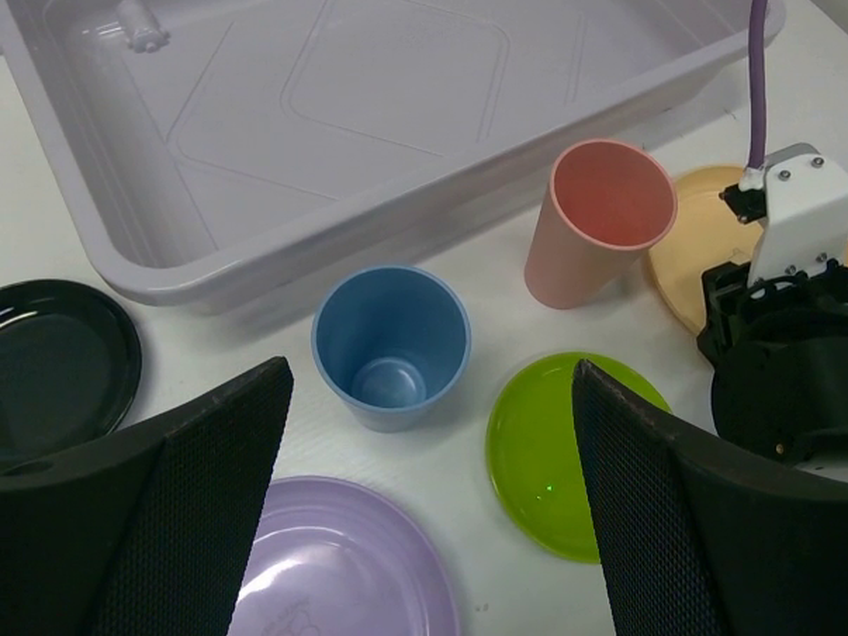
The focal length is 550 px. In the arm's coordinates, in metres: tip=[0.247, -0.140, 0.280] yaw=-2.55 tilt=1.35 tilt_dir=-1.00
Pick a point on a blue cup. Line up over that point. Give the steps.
Blue cup: at (391, 335)
Spot straight below the gripper: (396, 500)
Gap right in the picture: about -0.010 m
Gap up in the picture: about 0.107 m
Picture right, in the arm's axes = (cos(yaw), sin(yaw)) = (cos(-2.55), sin(-2.55)) = (-0.830, -0.558)
Picture up, in the arm's axes = (-sin(yaw), cos(yaw)) = (0.558, -0.830)
Move = gap right * picture right + gap up * picture up = -0.010 * (-0.830, -0.558) + 0.107 * (0.558, -0.830) = (0.068, -0.083) m
Target = tip + move = (0.247, -0.140) + (0.068, -0.083) = (0.315, -0.223) m
Distance to move = sqrt(0.068^2 + (-0.083)^2) = 0.107 m
Lined up before moving (within 0.02 m)? 0.107 >= 0.02, so no
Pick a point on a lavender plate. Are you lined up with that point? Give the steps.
Lavender plate: at (342, 567)
Spot straight below the gripper: (396, 500)
Gap right in the picture: about -0.033 m
Gap up in the picture: about -0.044 m
Picture right, in the arm's axes = (cos(yaw), sin(yaw)) = (cos(-2.55), sin(-2.55)) = (-0.830, -0.558)
Picture up, in the arm's axes = (-sin(yaw), cos(yaw)) = (0.558, -0.830)
Move = gap right * picture right + gap up * picture up = -0.033 * (-0.830, -0.558) + (-0.044) * (0.558, -0.830) = (0.003, 0.055) m
Target = tip + move = (0.247, -0.140) + (0.003, 0.055) = (0.250, -0.085) m
Distance to move = sqrt(0.003^2 + 0.055^2) = 0.055 m
Lined up (within 0.02 m)? 0.055 >= 0.02, so no
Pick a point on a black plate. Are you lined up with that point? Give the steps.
Black plate: at (71, 344)
Spot straight below the gripper: (396, 500)
Gap right in the picture: about -0.242 m
Gap up in the picture: about 0.099 m
Picture right, in the arm's axes = (cos(yaw), sin(yaw)) = (cos(-2.55), sin(-2.55)) = (-0.830, -0.558)
Picture up, in the arm's axes = (-sin(yaw), cos(yaw)) = (0.558, -0.830)
Move = gap right * picture right + gap up * picture up = -0.242 * (-0.830, -0.558) + 0.099 * (0.558, -0.830) = (0.256, 0.053) m
Target = tip + move = (0.247, -0.140) + (0.256, 0.053) = (0.503, -0.087) m
Distance to move = sqrt(0.256^2 + 0.053^2) = 0.261 m
Lined up (within 0.02 m)? 0.261 >= 0.02, so no
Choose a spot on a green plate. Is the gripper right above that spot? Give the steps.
Green plate: at (532, 452)
Spot straight below the gripper: (396, 500)
Gap right in the picture: about 0.099 m
Gap up in the picture: about 0.036 m
Picture right, in the arm's axes = (cos(yaw), sin(yaw)) = (cos(-2.55), sin(-2.55)) = (-0.830, -0.558)
Picture up, in the arm's axes = (-sin(yaw), cos(yaw)) = (0.558, -0.830)
Move = gap right * picture right + gap up * picture up = 0.099 * (-0.830, -0.558) + 0.036 * (0.558, -0.830) = (-0.062, -0.085) m
Target = tip + move = (0.247, -0.140) + (-0.062, -0.085) = (0.185, -0.225) m
Distance to move = sqrt((-0.062)^2 + (-0.085)^2) = 0.105 m
Lined up (within 0.02 m)? 0.105 >= 0.02, so no
